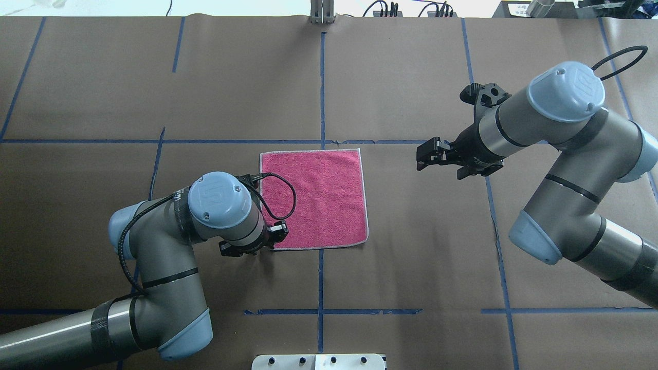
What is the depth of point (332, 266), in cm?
79.1
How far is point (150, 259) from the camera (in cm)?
48.7
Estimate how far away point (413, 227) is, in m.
0.82
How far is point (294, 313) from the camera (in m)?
0.76
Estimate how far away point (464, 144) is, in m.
0.59
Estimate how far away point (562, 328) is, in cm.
75.1
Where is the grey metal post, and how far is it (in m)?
(322, 12), 0.992 m
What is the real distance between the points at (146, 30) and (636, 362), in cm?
142.5
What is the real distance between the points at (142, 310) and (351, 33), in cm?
86.6
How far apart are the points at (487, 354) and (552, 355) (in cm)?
13.4
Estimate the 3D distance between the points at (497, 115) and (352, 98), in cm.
47.4
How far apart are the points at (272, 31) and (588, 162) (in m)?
0.85
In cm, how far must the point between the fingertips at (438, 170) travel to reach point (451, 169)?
16.4
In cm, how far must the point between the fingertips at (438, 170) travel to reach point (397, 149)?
18.0
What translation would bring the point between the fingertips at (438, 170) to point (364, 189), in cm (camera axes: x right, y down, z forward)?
-14.0, 4.0, 12.4
